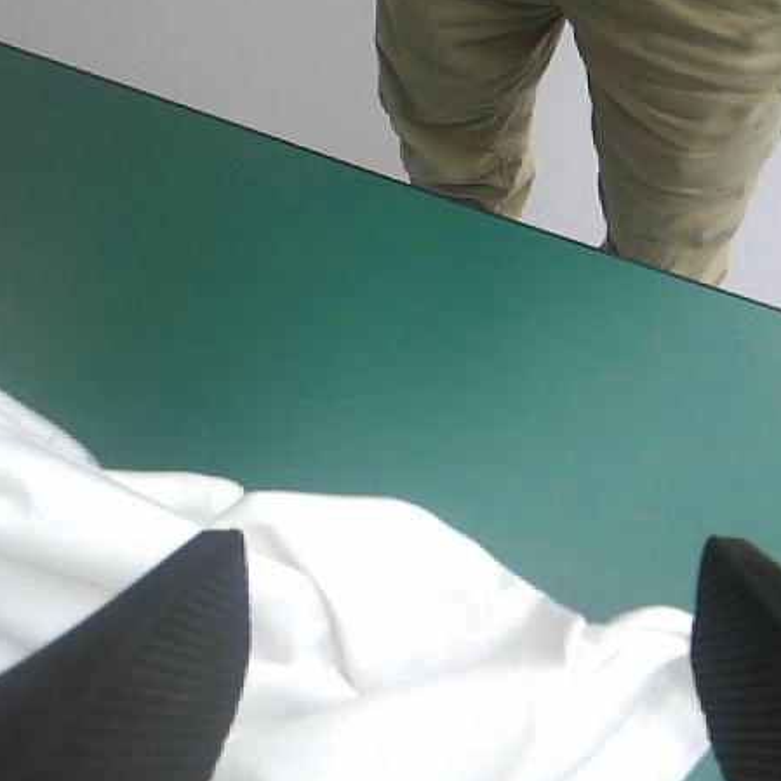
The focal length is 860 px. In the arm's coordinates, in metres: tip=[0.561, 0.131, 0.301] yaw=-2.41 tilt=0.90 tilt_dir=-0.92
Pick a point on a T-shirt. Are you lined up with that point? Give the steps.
T-shirt: pixel (399, 689)
Going straight down, the gripper lands at: (402, 753)
Offset right in the picture ≈ -0.002 m
Offset up in the picture ≈ 0.018 m
Picture right, in the arm's axes = (cos(yaw), sin(yaw)) = (cos(-2.41), sin(-2.41)) = (-0.744, -0.668)
Picture up, in the arm's axes = (-sin(yaw), cos(yaw)) = (0.668, -0.744)
Move = offset right * picture right + offset up * picture up = -0.002 * (-0.744, -0.668) + 0.018 * (0.668, -0.744) = (0.014, -0.012) m
Target = tip + move = (0.561, 0.131) + (0.014, -0.012) = (0.575, 0.119) m
Length of the move = sqrt(0.014^2 + (-0.012)^2) = 0.018 m
Lined up (within 0.02 m)? 0.018 < 0.02, so yes
